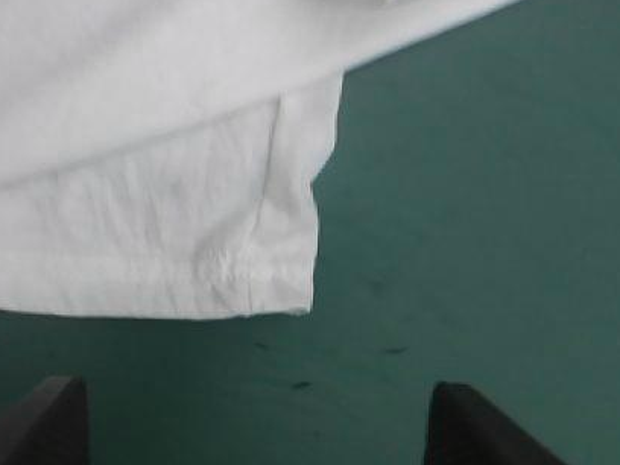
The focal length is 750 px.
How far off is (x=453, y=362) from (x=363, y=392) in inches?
1.23

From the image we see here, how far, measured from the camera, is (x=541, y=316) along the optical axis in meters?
0.255

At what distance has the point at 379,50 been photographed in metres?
0.239

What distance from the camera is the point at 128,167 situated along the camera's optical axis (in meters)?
0.226

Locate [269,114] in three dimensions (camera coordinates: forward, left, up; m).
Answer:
(0.234, 0.013, 0.037)

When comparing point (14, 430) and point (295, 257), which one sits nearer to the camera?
point (14, 430)

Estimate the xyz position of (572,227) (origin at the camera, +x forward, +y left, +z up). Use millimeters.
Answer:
(255, -85, 2)

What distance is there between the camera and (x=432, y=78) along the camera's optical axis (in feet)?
0.799

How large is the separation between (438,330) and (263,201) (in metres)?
0.071

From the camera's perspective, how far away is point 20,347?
0.737 ft

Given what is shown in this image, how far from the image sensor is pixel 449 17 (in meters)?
0.243

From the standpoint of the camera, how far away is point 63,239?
22.4 cm

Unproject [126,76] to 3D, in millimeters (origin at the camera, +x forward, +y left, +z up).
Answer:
(224, 55, 47)

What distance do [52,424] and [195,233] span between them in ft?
0.444

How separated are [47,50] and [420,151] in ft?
0.390

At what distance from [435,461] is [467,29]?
0.164 m

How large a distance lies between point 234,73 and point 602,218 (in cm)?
12.9

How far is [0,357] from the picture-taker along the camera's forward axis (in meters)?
0.224

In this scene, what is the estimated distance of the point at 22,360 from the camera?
22.5 cm

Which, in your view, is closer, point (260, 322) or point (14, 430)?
point (14, 430)
